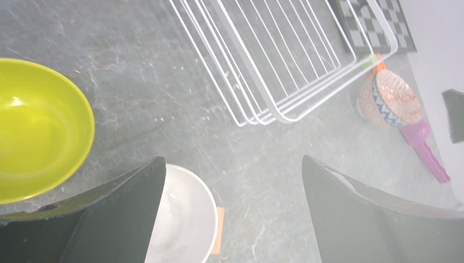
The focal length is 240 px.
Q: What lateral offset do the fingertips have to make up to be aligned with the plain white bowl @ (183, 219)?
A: That's 55 millimetres to the left.
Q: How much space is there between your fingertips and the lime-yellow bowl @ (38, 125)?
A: 199 millimetres in a straight line.
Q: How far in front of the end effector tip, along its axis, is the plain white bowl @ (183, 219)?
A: About 10 millimetres along the axis.
